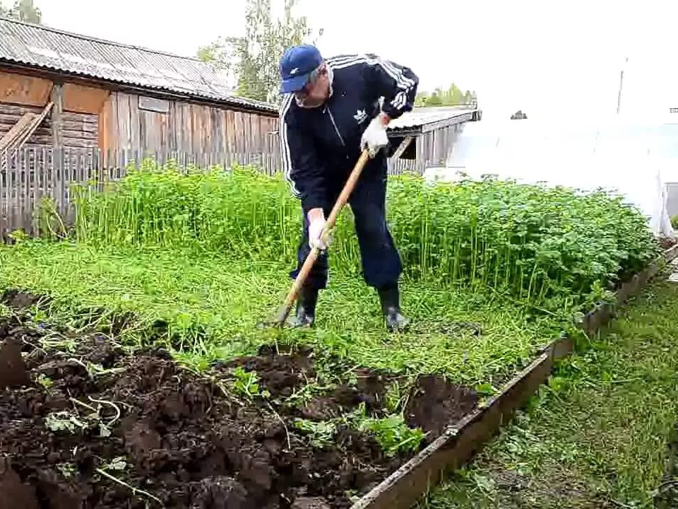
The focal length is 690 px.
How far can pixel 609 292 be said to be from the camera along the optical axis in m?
4.96

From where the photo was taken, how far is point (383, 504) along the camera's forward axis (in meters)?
2.19

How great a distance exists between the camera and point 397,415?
109 inches

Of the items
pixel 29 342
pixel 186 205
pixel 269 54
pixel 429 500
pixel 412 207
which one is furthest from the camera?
pixel 269 54

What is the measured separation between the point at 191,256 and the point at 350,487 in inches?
193

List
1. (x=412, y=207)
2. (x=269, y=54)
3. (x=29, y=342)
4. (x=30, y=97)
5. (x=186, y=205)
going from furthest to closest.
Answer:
(x=269, y=54)
(x=30, y=97)
(x=186, y=205)
(x=412, y=207)
(x=29, y=342)

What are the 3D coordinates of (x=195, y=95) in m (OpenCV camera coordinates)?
(-3.08, -3.41, 14.89)

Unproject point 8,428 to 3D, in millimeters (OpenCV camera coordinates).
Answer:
(-1123, 589, 2350)

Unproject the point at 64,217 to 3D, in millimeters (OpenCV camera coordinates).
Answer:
(-3361, -454, 8467)

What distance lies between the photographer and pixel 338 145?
419cm

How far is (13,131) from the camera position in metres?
11.8

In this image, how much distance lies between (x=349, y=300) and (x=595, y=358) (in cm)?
171

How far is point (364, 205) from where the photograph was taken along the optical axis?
4.26 metres

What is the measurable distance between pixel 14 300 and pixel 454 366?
118 inches

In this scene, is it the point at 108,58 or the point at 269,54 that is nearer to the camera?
the point at 108,58

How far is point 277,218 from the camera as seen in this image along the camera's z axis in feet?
22.0

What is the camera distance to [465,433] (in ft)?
8.95

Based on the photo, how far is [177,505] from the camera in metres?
2.06

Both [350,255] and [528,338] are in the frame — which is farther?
[350,255]

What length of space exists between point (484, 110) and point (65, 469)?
18.0 m

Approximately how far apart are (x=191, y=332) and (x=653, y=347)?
2.93 m

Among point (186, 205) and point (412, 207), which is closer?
point (412, 207)

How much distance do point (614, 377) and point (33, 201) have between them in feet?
21.8
